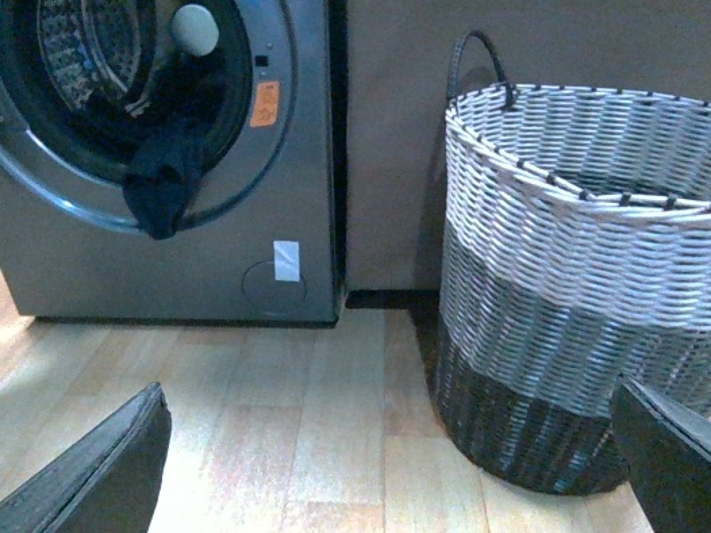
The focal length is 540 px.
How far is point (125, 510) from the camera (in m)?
0.084
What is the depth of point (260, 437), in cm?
80.4
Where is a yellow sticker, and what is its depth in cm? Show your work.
Location: (268, 99)
Edge pixels: (262, 126), (271, 81)
Apparent size = √((271 − 262)² + (126 − 81)²) = 46 px
Real size ≈ 6.5 cm
Depth = focal length × real size / apparent size = 540 × 6.5 / 46 = 76.3 cm
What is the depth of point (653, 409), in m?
0.088
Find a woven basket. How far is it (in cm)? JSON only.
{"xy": [604, 241], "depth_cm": 48.9}
